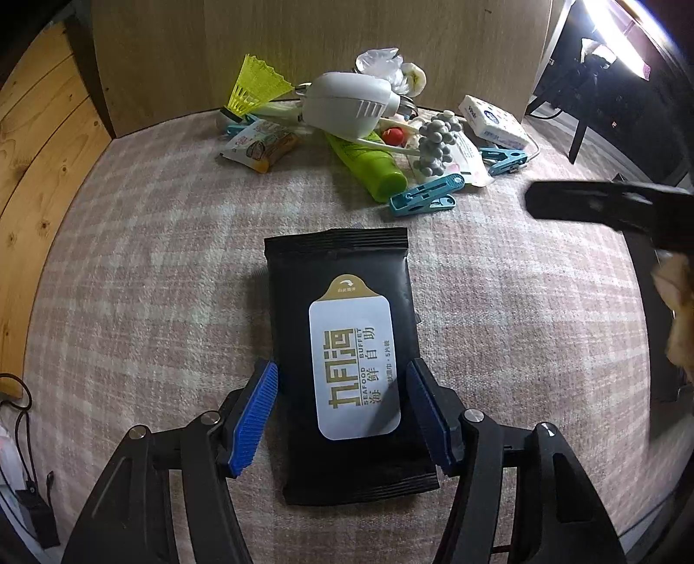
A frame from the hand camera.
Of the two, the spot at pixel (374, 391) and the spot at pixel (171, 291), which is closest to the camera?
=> That's the spot at pixel (374, 391).
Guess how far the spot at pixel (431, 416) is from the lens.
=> The spot at pixel (431, 416) sits about 8.0 centimeters away.
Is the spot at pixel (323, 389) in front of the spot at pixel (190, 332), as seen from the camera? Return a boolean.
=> true
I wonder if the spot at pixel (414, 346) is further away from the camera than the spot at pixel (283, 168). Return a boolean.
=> false
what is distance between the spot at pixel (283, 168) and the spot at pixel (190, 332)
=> Best guess: 13.7 centimeters.
